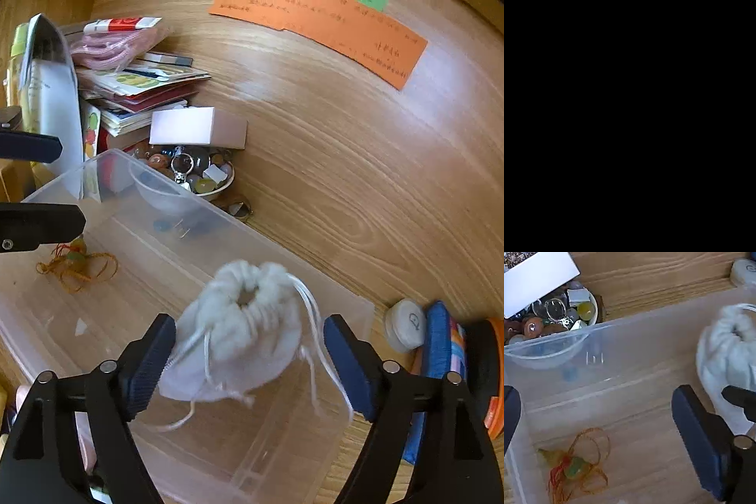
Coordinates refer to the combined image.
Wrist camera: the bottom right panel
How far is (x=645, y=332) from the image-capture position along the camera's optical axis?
0.217 meters

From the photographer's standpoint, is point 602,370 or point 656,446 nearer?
point 656,446

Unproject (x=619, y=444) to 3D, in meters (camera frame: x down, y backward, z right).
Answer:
(0.057, -0.219, -0.008)

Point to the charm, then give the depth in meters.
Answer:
(574,467), 0.186 meters

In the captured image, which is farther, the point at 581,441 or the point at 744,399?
the point at 581,441

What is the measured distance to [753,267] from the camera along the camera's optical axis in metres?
0.358

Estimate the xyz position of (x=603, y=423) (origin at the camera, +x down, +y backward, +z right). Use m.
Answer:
(0.040, -0.228, -0.022)

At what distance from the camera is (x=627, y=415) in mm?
236

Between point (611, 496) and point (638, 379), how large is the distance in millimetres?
115

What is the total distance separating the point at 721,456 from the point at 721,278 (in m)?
0.378

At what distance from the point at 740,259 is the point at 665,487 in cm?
35.2

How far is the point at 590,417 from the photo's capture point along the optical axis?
0.230 m

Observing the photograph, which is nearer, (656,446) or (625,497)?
(625,497)

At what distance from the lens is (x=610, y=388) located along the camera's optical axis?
0.819 feet

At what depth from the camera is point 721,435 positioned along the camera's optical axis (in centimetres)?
8.6

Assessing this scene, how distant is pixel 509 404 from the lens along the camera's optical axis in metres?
0.101

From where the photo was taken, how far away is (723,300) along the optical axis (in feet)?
0.780

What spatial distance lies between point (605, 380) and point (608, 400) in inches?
0.84
